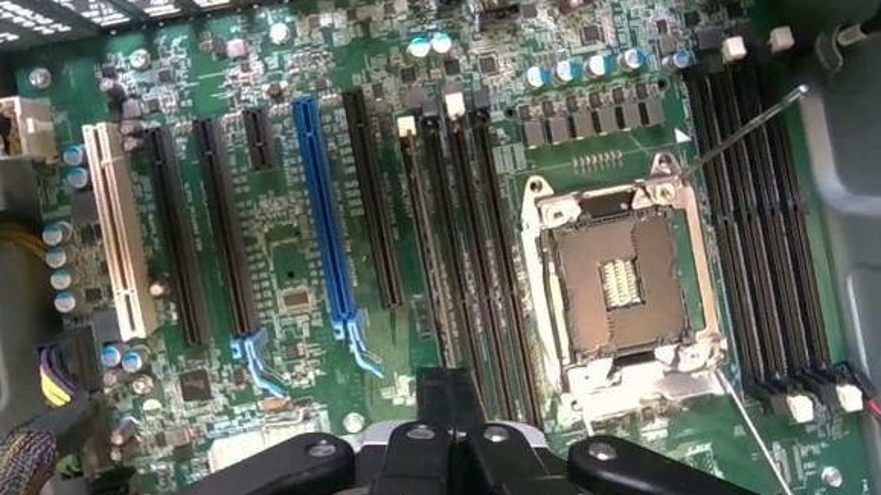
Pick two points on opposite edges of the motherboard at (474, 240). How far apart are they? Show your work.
True size ≈ 31.9 cm
Edge pixels: (57, 310), (812, 185)
Size in pixels = sqrt((812 - 57)^2 + (310 - 185)^2) = 765 px
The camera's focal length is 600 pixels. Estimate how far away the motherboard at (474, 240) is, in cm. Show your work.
Depth = focal length * true size / size in pixels = 600 * 31.9 / 765 = 25.0 cm
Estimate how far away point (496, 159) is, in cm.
25.3
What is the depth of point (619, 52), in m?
0.254
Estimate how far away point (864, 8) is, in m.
0.217
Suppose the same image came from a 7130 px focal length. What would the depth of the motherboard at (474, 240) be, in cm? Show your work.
Depth = focal length * true size / size in pixels = 7130 * 31.9 / 765 = 297.3 cm
